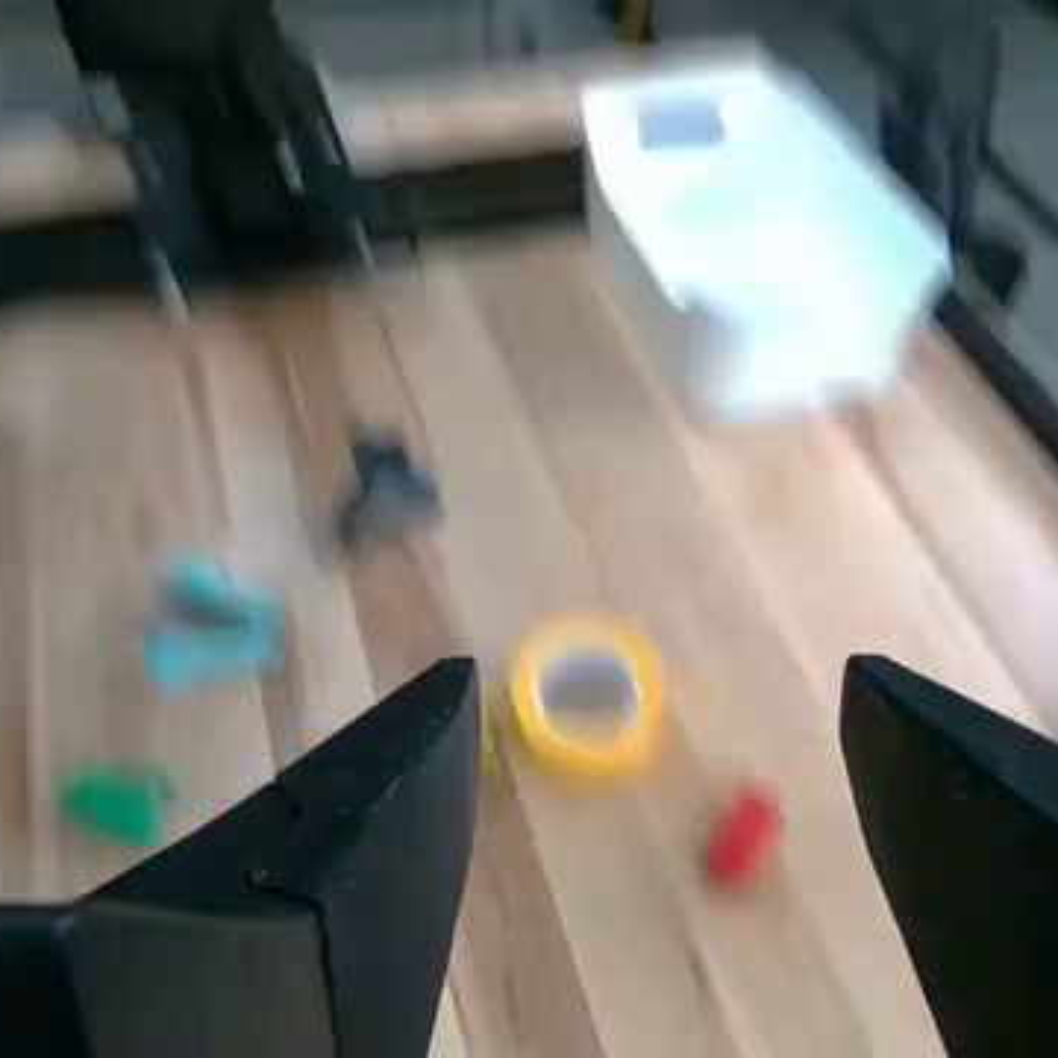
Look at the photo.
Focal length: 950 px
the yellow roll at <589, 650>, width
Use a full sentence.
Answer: The width across the yellow roll at <589, 650> works out to 57 millimeters.
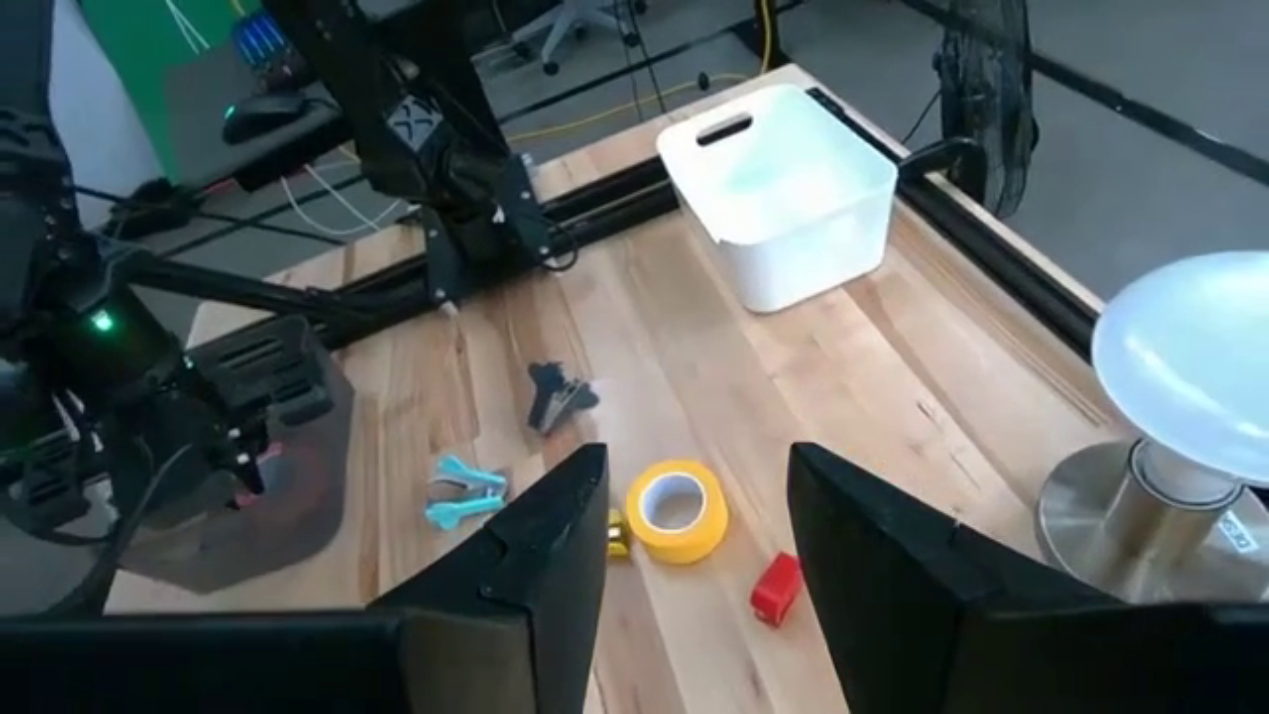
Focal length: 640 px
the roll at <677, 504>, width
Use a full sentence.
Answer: The width across the roll at <677, 504> works out to 58 millimeters.
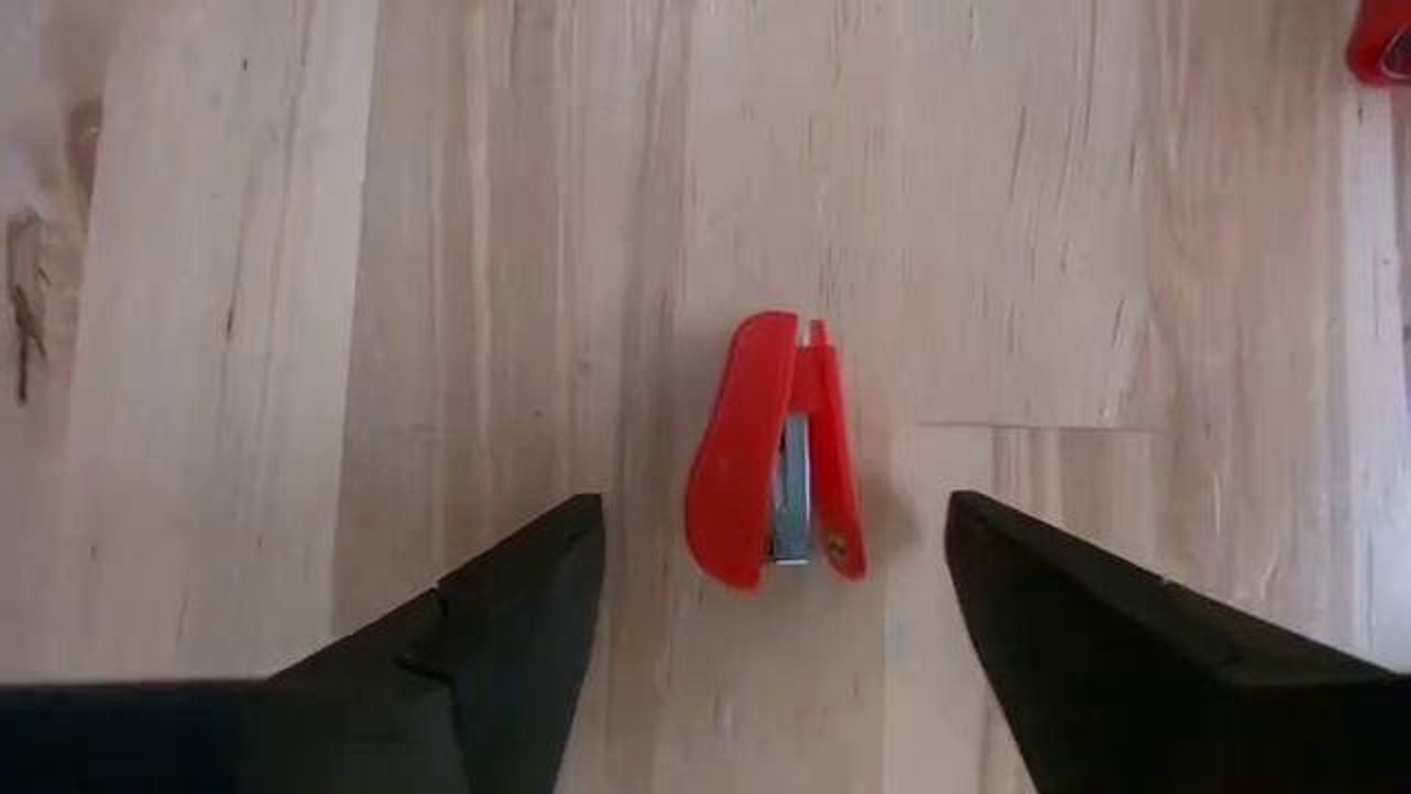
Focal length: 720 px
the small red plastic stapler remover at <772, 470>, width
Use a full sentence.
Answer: The width across the small red plastic stapler remover at <772, 470> works out to 23 millimeters.
